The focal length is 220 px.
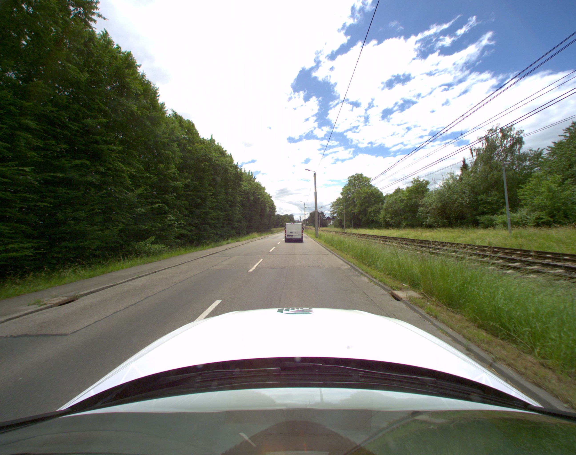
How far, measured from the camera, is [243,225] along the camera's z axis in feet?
129

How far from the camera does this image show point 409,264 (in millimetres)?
5398

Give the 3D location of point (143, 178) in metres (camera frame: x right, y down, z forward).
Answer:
(-10.20, -3.25, 14.82)

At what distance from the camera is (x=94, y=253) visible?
976 centimetres

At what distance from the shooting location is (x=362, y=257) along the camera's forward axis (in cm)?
885

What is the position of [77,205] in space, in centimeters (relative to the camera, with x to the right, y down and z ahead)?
(-935, -88, 941)

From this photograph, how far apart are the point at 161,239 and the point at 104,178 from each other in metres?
5.42

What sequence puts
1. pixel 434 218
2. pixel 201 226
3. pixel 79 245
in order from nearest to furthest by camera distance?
pixel 79 245 → pixel 201 226 → pixel 434 218

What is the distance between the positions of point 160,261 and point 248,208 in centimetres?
3446

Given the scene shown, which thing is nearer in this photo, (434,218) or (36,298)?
(36,298)

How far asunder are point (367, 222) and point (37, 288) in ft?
208

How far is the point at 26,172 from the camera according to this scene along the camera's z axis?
7.53m

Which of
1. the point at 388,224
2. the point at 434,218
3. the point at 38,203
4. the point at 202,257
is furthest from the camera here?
the point at 388,224

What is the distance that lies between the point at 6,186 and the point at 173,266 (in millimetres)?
5953

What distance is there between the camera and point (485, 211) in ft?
93.7

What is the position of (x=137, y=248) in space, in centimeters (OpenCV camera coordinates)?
(-886, 127, 1232)

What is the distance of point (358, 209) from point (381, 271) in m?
56.6

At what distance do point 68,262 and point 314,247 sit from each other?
13.1 meters

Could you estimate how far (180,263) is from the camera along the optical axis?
10042mm

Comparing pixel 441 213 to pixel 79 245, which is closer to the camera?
pixel 79 245

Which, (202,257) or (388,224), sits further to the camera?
(388,224)

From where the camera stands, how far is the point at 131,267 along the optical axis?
367 inches

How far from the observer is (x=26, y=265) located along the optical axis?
800 centimetres
